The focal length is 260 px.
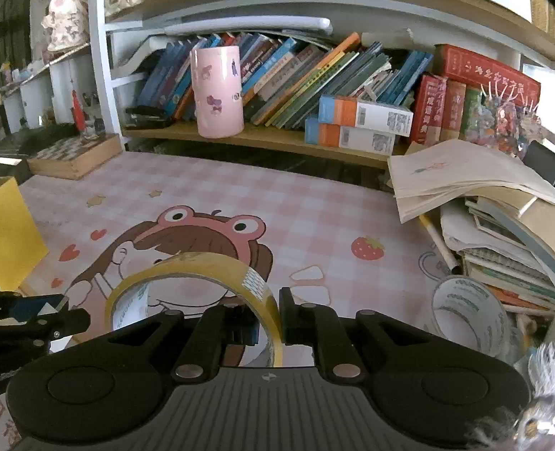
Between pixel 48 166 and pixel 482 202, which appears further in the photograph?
pixel 48 166

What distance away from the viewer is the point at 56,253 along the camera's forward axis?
0.856 ft

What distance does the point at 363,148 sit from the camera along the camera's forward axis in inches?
15.62

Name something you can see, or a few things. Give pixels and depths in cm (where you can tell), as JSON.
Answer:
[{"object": "clear tape roll", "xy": [471, 313]}, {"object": "yellow tape roll", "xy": [191, 278]}, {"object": "wooden box", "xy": [76, 156], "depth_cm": 41.0}]

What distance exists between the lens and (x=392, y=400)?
0.043m

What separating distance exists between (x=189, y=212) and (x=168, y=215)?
0.098 ft

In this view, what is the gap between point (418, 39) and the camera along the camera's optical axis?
1.219ft

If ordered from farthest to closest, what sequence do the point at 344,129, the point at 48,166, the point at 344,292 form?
the point at 48,166 > the point at 344,129 > the point at 344,292

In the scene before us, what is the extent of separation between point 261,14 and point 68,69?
0.726 m

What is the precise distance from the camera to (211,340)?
0.070 metres

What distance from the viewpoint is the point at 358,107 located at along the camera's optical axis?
353 millimetres

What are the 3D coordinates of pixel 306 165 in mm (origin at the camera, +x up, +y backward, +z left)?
(109, -478, -53)

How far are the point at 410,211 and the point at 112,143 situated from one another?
1.898 ft

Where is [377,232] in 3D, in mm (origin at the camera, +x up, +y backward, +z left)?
(-8, -304, -119)

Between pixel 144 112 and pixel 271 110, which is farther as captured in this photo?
pixel 144 112

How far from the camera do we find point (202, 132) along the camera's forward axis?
44.3 centimetres

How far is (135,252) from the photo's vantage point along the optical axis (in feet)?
0.888

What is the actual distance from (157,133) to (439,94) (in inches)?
21.66
